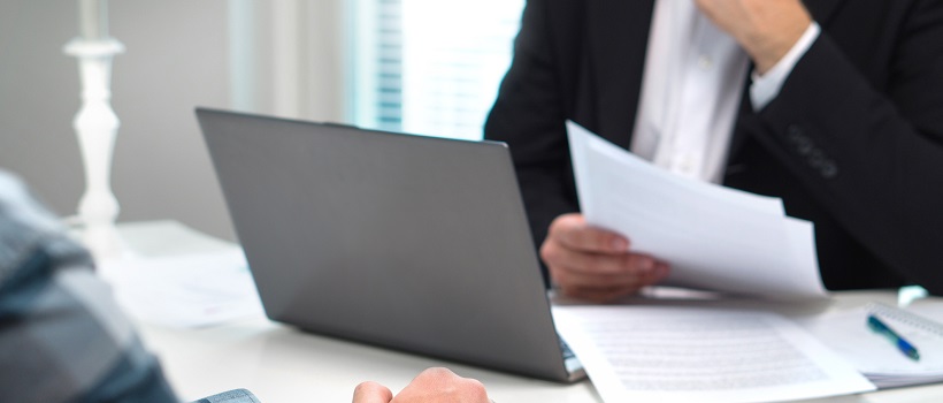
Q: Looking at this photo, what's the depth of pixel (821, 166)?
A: 157.7 centimeters
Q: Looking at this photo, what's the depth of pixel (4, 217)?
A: 83.4 centimeters
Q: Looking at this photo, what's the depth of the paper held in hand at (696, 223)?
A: 142.0 centimeters
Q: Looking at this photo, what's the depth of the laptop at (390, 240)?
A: 133.3 centimeters
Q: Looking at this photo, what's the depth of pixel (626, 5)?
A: 180.6 centimeters
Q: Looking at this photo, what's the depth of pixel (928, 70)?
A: 164.4 centimeters
